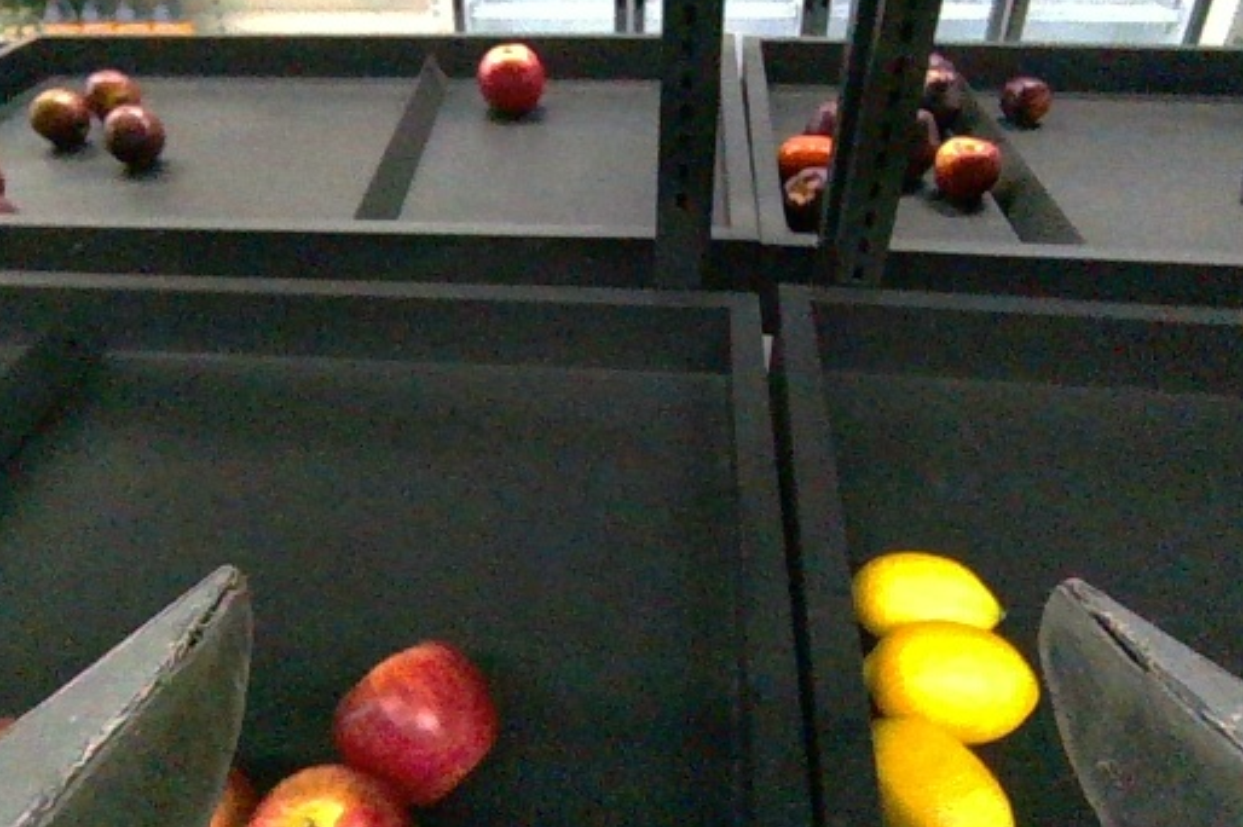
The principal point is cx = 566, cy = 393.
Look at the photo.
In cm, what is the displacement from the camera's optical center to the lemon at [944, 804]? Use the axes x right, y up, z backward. (18.1, -19.7, -45.8)
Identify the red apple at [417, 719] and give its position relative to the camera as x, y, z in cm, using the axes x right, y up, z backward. (-7.6, -16.6, -49.0)
